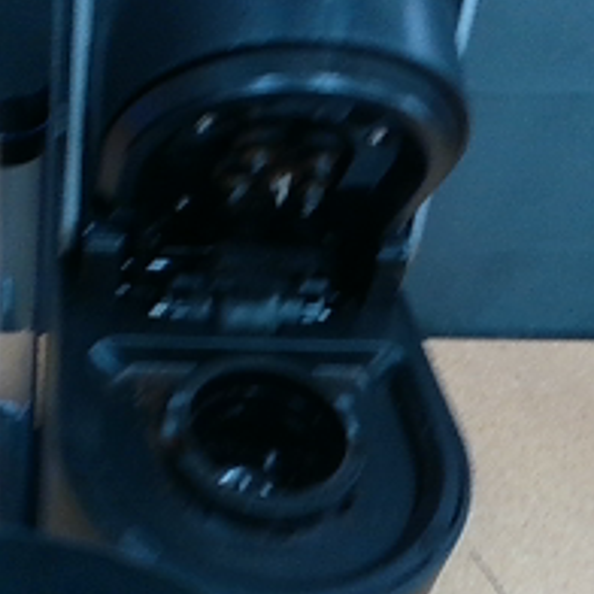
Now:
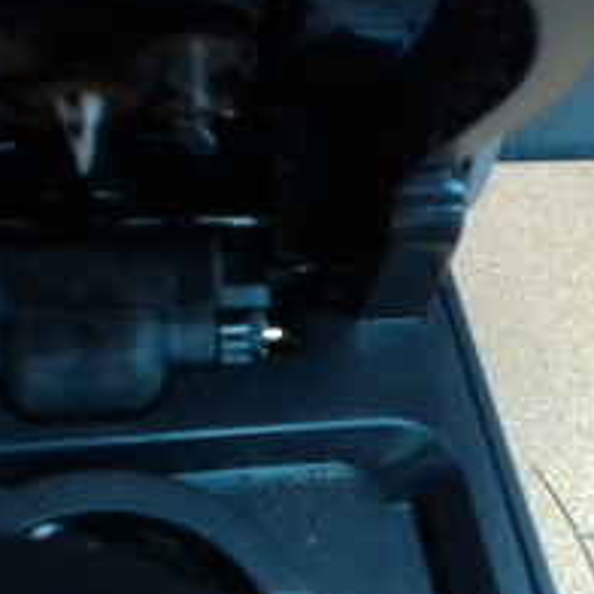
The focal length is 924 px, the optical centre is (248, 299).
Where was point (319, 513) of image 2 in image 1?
[350, 384]
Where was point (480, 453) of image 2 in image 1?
[420, 356]
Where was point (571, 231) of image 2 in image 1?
[491, 393]
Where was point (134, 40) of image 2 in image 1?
[303, 160]
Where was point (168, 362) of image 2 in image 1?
[282, 316]
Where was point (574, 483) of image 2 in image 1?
[503, 566]
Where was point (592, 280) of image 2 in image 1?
[509, 427]
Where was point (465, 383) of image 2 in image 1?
[412, 333]
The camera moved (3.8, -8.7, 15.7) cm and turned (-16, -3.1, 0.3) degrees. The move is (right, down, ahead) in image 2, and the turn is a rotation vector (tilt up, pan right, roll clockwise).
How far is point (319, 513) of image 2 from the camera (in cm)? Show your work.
Same point in image 1: (350, 384)
Lens distortion: small
Without the rotation = (350, 384) rotated by (16, 3.1, -0.3) degrees = (403, 123)
Disparity in y = 123 - 513 = -390 px
Pixels from centre = 123 - 299 = -176 px
Depth = (focal length * move down - pixels from centre * move ahead) / disparity = (924 * (-8.7) - (-176) * 15.7) / (-390) = (-8038.8 - (-2763.2)) / (-390) = -5275.6 / (-390) = 13.5 cm
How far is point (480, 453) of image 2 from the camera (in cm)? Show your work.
Same point in image 1: (420, 356)
Lens distortion: small
Without the rotation = (420, 356) rotated by (16, 3.1, -0.3) degrees = (477, 93)
Disparity in y = 93 - 453 = -360 px
Pixels from centre = 93 - 299 = -206 px
Depth = (focal length * move down - pixels from centre * move ahead) / disparity = (924 * (-8.7) - (-206) * 15.7) / (-360) = (-8038.8 - (-3234.2)) / (-360) = -4804.6 / (-360) = 13.3 cm
